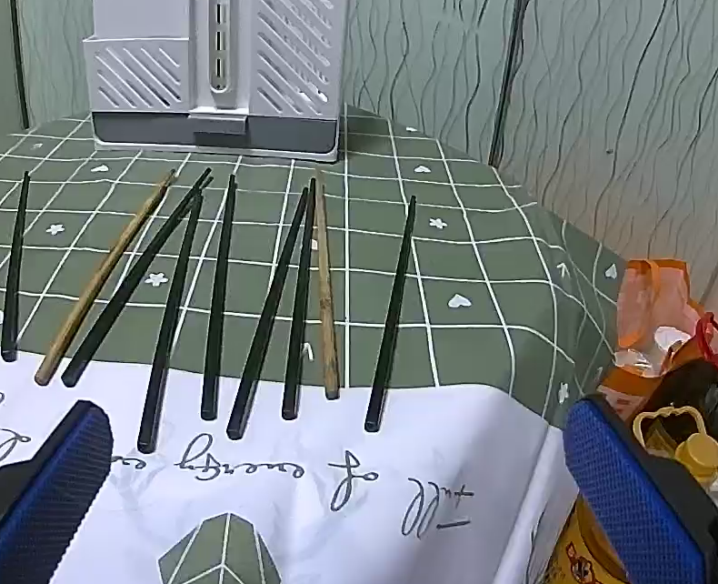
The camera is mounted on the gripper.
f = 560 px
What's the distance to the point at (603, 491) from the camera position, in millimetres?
Seen from the camera, the point at (603, 491) lies at a depth of 95 millimetres.
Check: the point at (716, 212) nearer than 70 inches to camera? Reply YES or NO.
YES
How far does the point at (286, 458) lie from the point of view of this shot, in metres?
The point at (286, 458) has a depth from the camera of 0.24 metres.
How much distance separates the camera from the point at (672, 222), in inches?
The point at (672, 222) is at a depth of 31 inches.
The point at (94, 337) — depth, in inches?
The range from the camera to the point at (94, 337) is 11 inches.
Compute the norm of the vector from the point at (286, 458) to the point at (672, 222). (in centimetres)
The point at (672, 222) lies at a distance from the point at (286, 458) of about 79 centimetres.
